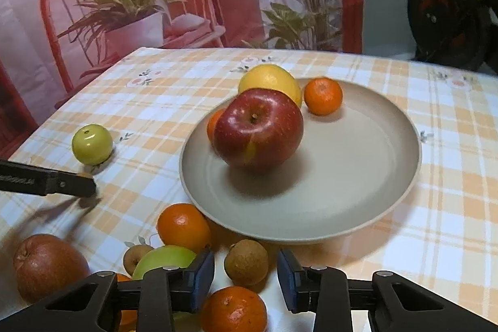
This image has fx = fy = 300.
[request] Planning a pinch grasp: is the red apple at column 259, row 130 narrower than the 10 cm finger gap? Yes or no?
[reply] Yes
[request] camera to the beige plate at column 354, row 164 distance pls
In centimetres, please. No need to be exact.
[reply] 23
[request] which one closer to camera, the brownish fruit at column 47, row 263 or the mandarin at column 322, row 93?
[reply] brownish fruit
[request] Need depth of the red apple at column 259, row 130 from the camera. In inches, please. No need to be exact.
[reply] 8
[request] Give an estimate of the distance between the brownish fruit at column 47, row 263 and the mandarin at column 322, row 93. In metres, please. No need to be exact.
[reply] 0.27
